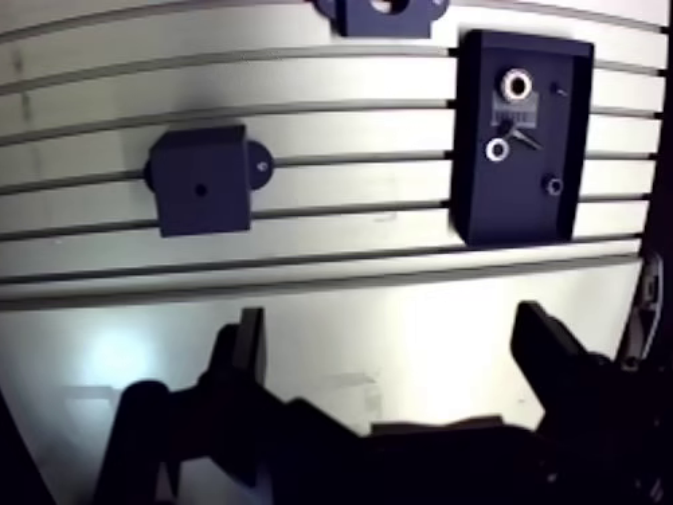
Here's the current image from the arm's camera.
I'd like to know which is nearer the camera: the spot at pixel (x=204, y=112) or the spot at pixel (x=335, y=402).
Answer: Closer: the spot at pixel (x=204, y=112)
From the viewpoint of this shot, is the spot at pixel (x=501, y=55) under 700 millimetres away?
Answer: yep
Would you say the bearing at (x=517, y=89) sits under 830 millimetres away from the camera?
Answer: yep
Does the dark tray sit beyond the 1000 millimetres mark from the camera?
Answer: nope
